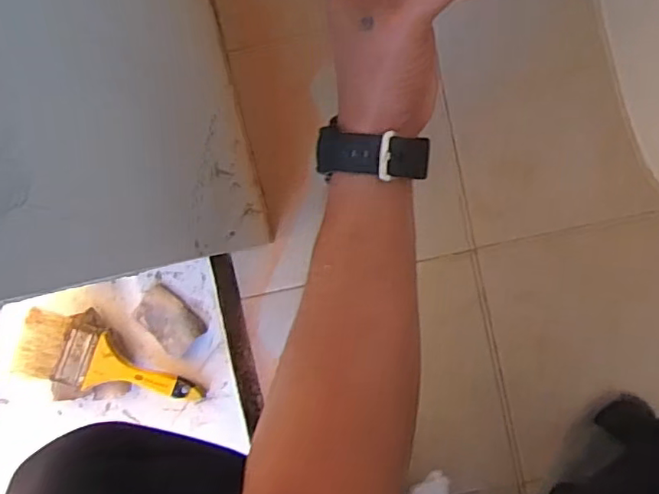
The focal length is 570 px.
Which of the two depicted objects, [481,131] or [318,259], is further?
[481,131]

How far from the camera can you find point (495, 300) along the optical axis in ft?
2.339

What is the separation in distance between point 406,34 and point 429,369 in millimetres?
515

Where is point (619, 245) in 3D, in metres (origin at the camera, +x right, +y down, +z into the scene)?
(0.360, -0.002, 0.695)

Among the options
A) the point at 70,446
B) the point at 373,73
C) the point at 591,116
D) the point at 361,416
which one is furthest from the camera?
the point at 591,116

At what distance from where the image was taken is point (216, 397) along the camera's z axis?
2.413ft

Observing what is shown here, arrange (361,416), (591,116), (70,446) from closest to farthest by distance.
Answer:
(361,416), (70,446), (591,116)

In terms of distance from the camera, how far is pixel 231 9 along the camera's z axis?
0.717 meters

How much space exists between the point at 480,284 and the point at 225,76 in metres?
0.408

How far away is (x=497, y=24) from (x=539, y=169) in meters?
0.180

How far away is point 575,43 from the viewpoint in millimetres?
671

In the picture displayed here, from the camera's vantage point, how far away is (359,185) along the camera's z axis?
32.0cm

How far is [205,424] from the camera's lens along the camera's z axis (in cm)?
73.4

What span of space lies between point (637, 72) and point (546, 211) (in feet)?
0.619

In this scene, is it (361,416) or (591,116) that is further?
(591,116)

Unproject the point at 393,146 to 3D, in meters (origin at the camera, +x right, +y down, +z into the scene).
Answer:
(0.036, -0.056, 0.315)

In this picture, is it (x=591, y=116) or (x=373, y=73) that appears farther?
(x=591, y=116)

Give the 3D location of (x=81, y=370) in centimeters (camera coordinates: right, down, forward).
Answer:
(-30.5, 15.2, 71.8)

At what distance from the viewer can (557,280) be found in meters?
0.707

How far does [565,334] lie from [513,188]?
19.9cm

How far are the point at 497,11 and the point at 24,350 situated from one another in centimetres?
69.3

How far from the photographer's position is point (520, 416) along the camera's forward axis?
72.0 cm

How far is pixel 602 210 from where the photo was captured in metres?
0.690
